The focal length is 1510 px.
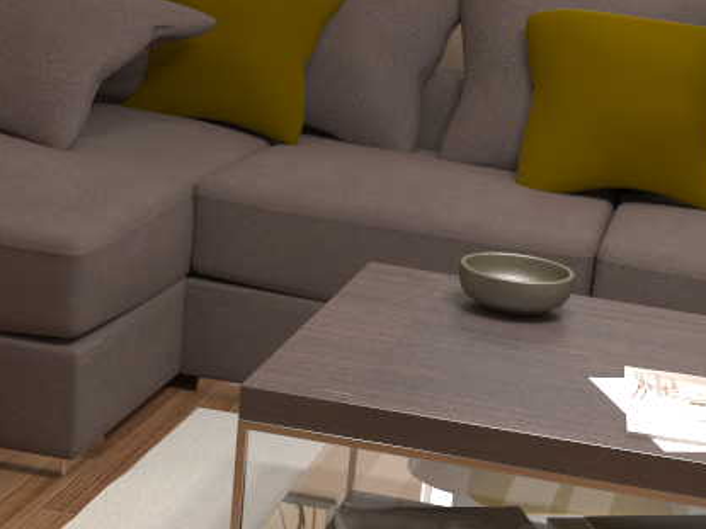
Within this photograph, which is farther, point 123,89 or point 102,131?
point 123,89

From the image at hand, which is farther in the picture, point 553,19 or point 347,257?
point 553,19

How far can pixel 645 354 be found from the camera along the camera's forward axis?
268 centimetres

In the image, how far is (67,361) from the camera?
10.6 feet

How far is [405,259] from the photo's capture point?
144 inches

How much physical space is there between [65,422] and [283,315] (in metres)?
0.71

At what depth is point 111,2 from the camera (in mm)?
4022

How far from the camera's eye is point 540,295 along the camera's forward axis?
9.11ft

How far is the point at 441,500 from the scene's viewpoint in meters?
2.68

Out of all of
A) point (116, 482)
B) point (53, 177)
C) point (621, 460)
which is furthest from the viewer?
point (53, 177)

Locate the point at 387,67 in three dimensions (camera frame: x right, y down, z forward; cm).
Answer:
(10, -57, 446)

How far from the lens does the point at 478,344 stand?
8.66 ft

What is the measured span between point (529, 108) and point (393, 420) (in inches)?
84.0

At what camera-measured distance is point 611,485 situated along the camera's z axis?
221cm

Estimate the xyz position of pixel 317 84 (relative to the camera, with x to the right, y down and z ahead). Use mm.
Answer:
(-99, -524, 4516)

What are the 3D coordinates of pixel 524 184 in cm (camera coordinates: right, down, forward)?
(46, -21, 403)

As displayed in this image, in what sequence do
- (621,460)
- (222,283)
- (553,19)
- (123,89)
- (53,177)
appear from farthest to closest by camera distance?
(123,89) > (553,19) > (222,283) > (53,177) > (621,460)

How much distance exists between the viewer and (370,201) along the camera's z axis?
3706mm

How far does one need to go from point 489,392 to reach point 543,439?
0.19 m

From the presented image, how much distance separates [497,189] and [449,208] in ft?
0.85

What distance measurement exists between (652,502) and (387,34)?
2.11 m

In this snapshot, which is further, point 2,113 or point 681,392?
point 2,113

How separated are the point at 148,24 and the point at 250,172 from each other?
1.58ft
